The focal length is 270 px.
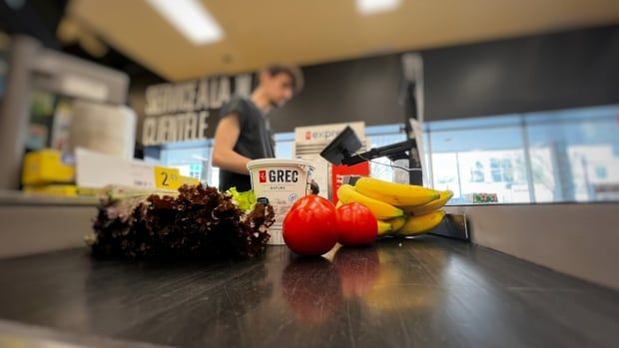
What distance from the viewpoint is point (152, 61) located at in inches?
102

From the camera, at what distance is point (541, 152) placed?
1.71m

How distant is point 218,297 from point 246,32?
2520mm

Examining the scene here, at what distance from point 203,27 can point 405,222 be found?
7.64ft

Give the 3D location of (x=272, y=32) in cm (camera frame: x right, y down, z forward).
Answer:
(-32, -122, 235)

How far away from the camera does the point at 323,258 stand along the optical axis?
1.56ft

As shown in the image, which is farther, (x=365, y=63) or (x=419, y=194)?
(x=365, y=63)

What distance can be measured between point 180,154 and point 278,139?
0.37 m

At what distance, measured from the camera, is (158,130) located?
2.41 meters

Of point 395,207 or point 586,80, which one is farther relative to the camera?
point 586,80

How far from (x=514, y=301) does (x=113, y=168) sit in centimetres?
93

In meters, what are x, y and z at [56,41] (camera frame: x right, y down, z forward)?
(-1.18, -0.62, 1.27)

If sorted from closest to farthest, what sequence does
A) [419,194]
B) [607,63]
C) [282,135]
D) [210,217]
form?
[210,217] → [419,194] → [282,135] → [607,63]

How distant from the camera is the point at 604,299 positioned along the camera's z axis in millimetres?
237

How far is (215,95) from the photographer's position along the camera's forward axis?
103 inches

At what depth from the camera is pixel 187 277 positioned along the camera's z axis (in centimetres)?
33

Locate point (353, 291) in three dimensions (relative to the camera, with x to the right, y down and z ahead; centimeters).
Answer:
(4, 11, 27)

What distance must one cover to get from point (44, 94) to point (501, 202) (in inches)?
61.1

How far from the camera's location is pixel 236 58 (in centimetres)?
265

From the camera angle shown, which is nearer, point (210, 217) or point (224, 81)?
point (210, 217)

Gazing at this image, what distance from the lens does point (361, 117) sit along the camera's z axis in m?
2.38

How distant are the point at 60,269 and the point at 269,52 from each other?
2585 millimetres

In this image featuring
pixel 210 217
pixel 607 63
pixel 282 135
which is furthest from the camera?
pixel 607 63
